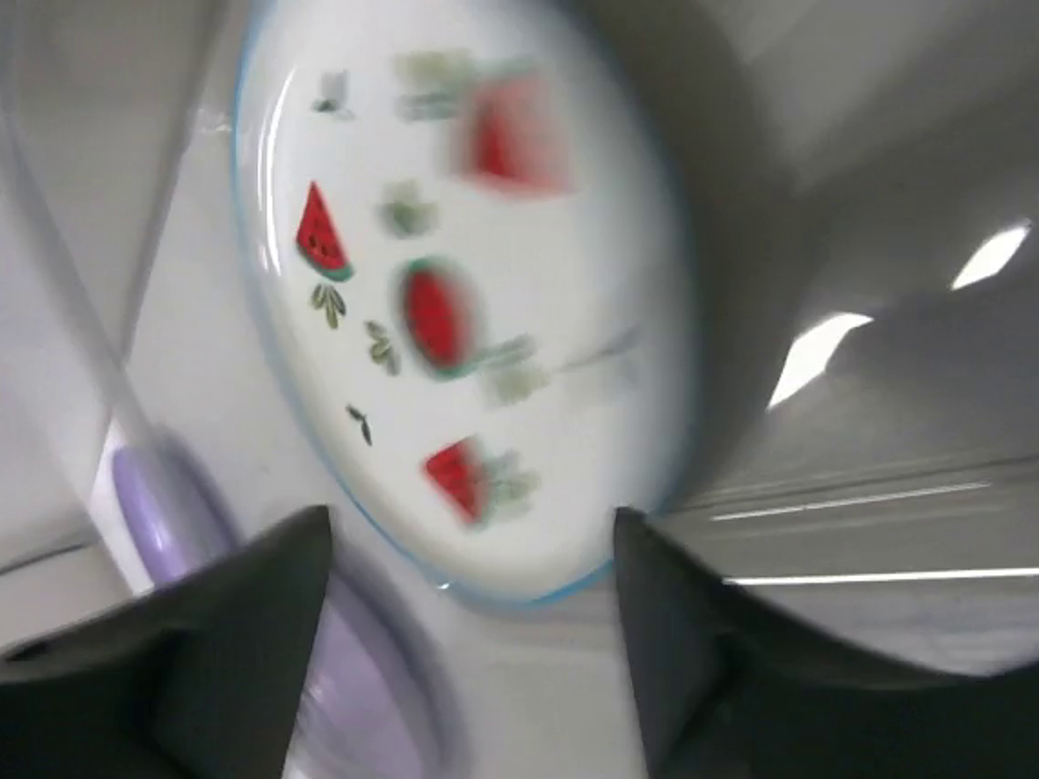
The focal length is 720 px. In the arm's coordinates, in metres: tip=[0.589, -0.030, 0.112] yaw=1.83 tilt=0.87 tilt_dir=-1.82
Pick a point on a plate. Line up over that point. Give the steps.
Plate: at (464, 226)
Where the gripper would land: (669, 413)
Gap right in the picture ≈ -0.070 m
Gap up in the picture ≈ 0.041 m
Picture right, in the arm's axes = (cos(yaw), sin(yaw)) = (cos(1.83), sin(1.83)) = (-0.256, 0.967)
Picture up, in the arm's axes = (-sin(yaw), cos(yaw)) = (-0.967, -0.256)
Move = gap right × picture right + gap up × picture up = -0.070 × (-0.256, 0.967) + 0.041 × (-0.967, -0.256) = (-0.022, -0.078) m
Goal = tip + move = (0.589, -0.030) + (-0.022, -0.078) = (0.567, -0.108) m
Length of the move = √((-0.022)² + (-0.078)²) = 0.081 m
Lined up already (within 0.02 m)? 0.081 ≥ 0.02, so no
